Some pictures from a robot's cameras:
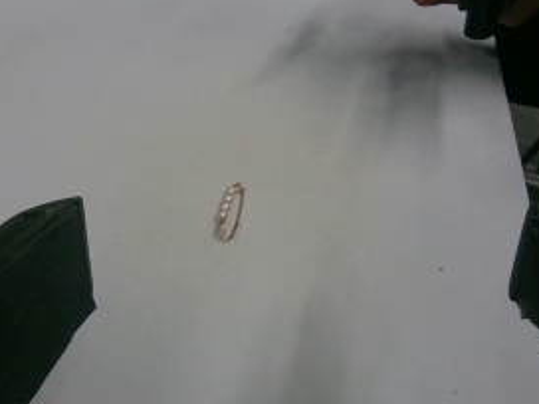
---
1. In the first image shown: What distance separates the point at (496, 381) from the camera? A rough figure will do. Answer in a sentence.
The camera's distance to the point at (496, 381) comes out to 18 centimetres.
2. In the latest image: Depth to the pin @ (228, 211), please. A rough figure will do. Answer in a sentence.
The camera is separated from the pin @ (228, 211) by 22 centimetres.
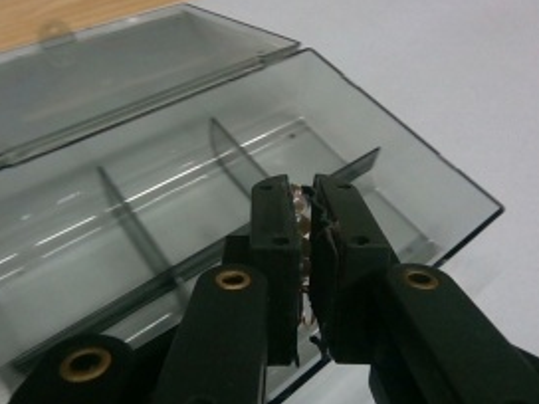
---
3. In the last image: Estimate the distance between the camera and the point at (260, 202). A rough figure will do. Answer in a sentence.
The point at (260, 202) sits 9 centimetres from the camera.
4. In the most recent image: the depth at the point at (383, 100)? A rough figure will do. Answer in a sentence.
The point at (383, 100) has a depth from the camera of 28 centimetres.
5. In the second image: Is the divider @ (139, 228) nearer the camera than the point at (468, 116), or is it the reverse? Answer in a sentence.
The nearer to the camera, of the divider @ (139, 228) and the point at (468, 116), is the divider @ (139, 228).
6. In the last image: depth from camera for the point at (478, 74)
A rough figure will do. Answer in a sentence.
By my estimate, the point at (478, 74) is 31 centimetres from the camera.
